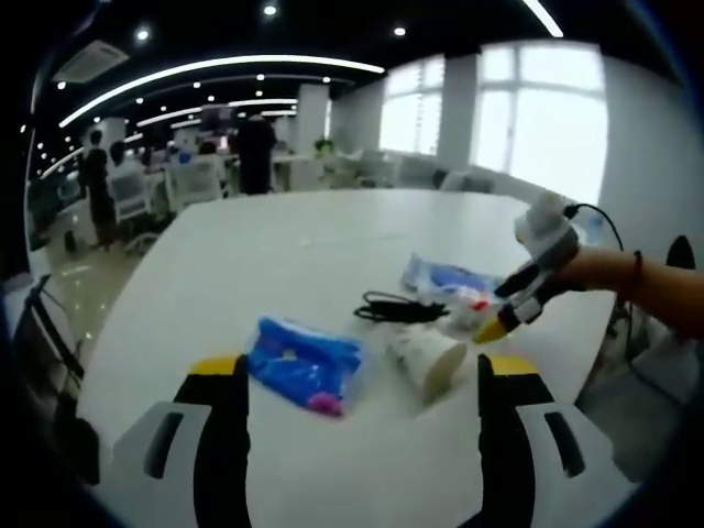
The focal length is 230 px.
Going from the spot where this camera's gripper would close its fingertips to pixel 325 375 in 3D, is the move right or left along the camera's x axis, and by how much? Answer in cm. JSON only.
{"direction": "left", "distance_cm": 3.5}

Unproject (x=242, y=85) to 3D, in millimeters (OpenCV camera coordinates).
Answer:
(-2878, -4196, 3971)

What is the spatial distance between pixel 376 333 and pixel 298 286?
0.536 ft

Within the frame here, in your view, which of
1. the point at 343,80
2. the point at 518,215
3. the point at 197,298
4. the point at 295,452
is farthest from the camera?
the point at 343,80

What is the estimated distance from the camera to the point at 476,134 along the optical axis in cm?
235.5

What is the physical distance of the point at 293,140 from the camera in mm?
5268

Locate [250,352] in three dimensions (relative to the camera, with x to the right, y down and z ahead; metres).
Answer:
(-0.129, 0.110, 0.234)

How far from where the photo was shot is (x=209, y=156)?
5.902 ft

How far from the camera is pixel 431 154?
3160 millimetres

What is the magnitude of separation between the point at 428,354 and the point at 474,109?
123.00 inches

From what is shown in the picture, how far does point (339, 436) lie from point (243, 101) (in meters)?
6.949

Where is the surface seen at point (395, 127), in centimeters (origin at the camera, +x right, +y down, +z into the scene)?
(63.6, -241.0, 379.9)

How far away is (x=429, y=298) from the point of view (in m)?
0.387

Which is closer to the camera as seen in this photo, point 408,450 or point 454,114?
point 408,450

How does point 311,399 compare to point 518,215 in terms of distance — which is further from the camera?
point 518,215

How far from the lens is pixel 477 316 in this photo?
29.8 cm

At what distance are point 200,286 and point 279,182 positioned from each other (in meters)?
3.079

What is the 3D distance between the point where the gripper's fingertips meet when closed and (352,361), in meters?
0.118

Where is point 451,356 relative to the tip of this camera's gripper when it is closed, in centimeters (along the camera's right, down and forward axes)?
(9.5, 5.1, 8.7)

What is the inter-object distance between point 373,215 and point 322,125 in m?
5.219

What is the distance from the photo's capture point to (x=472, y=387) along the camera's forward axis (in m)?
0.226

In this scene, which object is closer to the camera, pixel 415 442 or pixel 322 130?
pixel 415 442

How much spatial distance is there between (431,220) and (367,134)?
182.63 inches

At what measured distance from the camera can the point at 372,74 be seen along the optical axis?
12.907 ft

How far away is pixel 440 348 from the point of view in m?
0.207

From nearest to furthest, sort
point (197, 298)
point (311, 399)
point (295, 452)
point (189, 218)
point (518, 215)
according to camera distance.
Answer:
point (295, 452) < point (311, 399) < point (197, 298) < point (189, 218) < point (518, 215)

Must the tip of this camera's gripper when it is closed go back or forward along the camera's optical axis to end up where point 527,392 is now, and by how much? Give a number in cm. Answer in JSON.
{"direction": "back", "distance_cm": 6.7}
